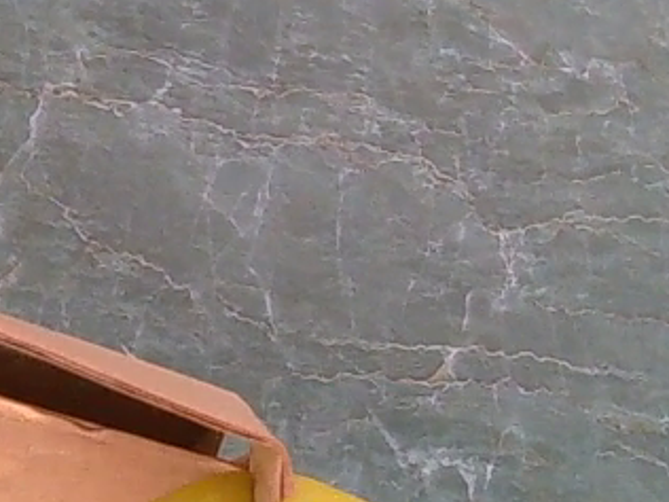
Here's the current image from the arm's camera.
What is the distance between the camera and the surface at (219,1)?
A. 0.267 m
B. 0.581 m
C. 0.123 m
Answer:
A
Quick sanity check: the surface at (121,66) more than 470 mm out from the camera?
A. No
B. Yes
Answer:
A
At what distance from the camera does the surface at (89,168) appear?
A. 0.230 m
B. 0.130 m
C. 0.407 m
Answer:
A
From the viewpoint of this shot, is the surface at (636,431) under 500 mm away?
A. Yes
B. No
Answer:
A
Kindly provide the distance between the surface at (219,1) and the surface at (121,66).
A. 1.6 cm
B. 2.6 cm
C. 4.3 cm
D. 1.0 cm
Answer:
C
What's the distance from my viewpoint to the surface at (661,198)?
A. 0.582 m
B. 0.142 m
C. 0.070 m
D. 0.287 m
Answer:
D
